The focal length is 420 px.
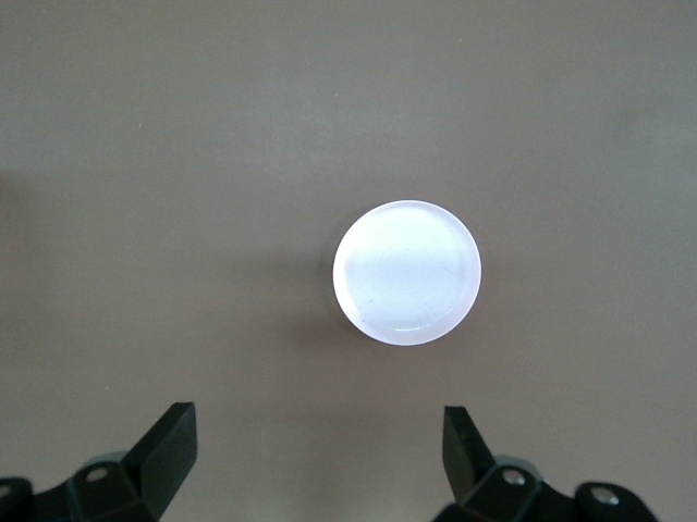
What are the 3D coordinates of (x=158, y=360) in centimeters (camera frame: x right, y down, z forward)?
(-25.9, 13.2, 56.4)

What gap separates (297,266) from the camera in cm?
54.5

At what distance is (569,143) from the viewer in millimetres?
522

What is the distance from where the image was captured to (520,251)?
1.785ft

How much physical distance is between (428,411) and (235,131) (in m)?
0.448

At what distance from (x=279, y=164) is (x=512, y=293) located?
0.343m

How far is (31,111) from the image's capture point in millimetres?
508

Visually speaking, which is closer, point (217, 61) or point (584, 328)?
point (217, 61)

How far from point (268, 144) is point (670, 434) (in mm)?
679

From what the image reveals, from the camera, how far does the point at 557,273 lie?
0.549m

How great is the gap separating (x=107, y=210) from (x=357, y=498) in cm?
52.1

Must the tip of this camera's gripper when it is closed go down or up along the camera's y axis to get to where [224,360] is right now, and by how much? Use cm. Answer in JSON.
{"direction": "down", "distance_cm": 7.2}

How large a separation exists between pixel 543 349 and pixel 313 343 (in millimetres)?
311

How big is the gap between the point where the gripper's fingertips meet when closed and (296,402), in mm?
438

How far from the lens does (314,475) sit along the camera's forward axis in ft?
1.954

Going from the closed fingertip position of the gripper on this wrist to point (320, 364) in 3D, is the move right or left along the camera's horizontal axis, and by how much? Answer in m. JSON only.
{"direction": "left", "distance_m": 0.030}

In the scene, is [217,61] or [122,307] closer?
[217,61]

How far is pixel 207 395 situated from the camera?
22.58 inches

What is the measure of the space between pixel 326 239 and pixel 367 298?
0.093 meters

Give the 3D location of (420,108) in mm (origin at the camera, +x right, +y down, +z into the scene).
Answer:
(85, -189, 513)

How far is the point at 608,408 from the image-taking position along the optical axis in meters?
0.582

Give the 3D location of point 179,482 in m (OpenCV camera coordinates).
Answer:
(-0.055, 0.070, 0.133)

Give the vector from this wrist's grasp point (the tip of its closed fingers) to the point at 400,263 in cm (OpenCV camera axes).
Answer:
(7.4, -5.9, 37.8)

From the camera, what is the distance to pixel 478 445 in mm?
120

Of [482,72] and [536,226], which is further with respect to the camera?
[536,226]
